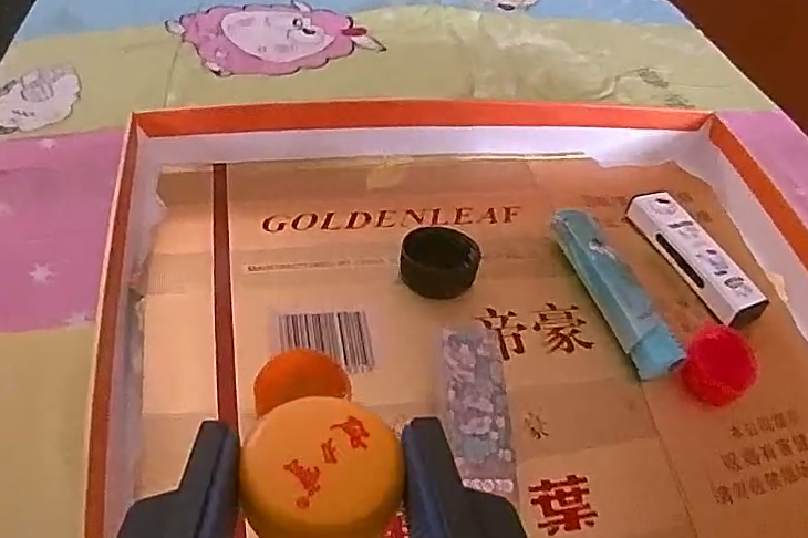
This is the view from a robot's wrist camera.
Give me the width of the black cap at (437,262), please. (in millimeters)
30 mm.
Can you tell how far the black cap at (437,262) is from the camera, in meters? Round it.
0.25 m.
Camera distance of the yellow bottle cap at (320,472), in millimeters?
113 mm.
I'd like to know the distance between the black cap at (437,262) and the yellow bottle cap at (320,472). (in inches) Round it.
6 in.
